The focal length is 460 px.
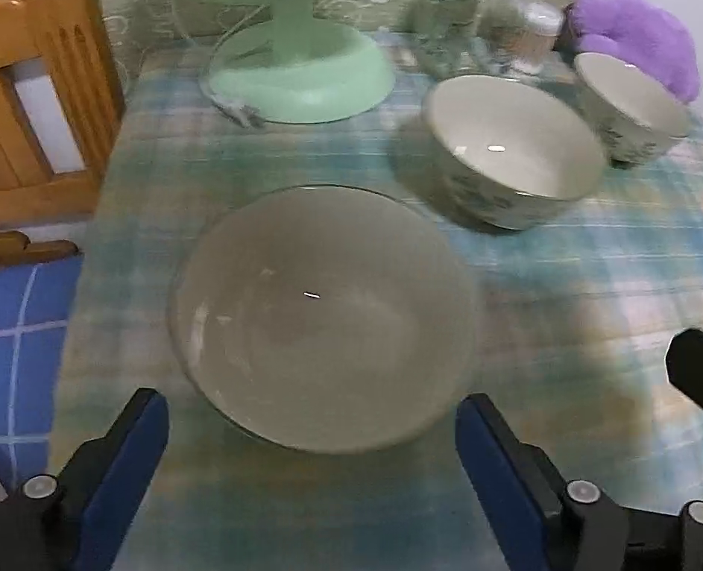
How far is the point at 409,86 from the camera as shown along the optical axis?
392 mm

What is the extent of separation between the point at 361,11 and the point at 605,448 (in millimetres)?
467

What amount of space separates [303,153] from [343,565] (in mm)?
270

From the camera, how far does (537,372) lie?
24.9 cm

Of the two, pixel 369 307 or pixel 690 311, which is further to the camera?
pixel 690 311

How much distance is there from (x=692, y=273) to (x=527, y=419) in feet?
0.723

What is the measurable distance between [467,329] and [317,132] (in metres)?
0.223

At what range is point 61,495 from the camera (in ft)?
0.212

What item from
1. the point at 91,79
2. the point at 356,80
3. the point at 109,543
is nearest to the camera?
the point at 109,543

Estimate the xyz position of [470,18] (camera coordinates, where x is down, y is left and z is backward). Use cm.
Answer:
(-22.3, -10.5, -33.1)

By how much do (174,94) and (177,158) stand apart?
91 millimetres

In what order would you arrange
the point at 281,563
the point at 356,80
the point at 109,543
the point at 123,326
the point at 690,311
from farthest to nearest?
the point at 356,80 > the point at 690,311 > the point at 123,326 > the point at 281,563 > the point at 109,543

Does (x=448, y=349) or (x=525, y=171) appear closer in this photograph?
(x=448, y=349)

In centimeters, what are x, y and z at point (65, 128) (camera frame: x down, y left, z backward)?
(-19.6, 35.4, -46.6)

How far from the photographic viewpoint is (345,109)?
0.354 m

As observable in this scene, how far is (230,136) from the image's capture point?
1.087 feet

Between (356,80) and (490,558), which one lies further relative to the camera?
(356,80)

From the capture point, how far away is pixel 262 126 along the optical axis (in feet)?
1.119

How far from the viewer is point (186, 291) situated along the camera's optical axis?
0.177 meters

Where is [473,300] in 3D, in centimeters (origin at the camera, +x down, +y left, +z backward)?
(0.7, -5.1, -18.7)

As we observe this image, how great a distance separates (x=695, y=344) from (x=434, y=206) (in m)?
0.218

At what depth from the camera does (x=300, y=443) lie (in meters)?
0.148

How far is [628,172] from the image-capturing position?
36.7cm
